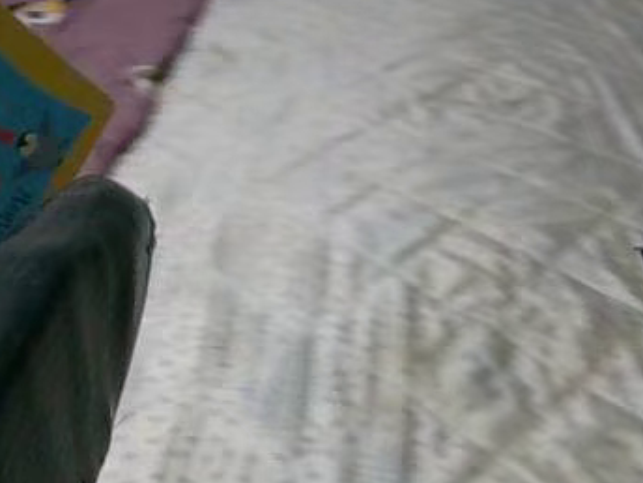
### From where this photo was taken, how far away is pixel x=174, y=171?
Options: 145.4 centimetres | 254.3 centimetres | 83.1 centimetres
83.1 centimetres

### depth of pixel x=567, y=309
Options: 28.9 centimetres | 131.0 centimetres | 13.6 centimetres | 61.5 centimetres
61.5 centimetres

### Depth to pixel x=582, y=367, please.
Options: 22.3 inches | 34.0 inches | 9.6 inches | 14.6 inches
22.3 inches

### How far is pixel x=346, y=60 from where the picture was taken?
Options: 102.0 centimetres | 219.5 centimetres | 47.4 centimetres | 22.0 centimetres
102.0 centimetres

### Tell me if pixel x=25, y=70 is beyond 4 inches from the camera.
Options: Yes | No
Yes

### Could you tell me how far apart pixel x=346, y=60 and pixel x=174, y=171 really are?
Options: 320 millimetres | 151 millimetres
320 millimetres

